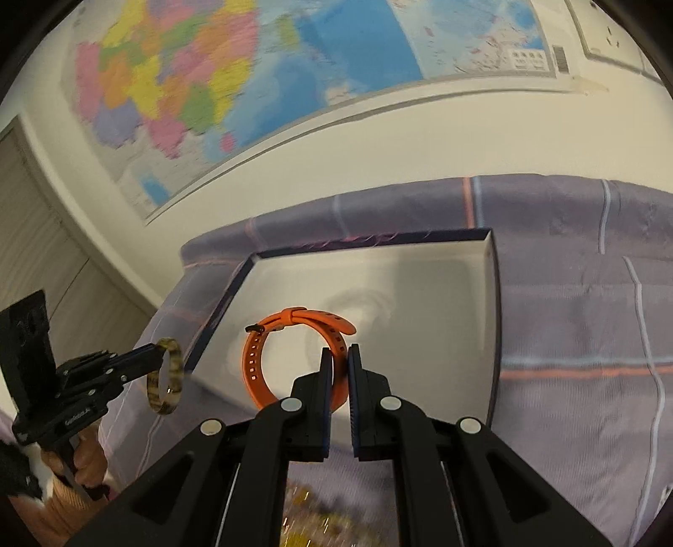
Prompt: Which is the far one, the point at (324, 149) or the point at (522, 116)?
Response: point at (324, 149)

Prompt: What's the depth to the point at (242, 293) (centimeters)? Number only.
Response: 33.0

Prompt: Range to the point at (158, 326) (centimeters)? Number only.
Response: 41.3

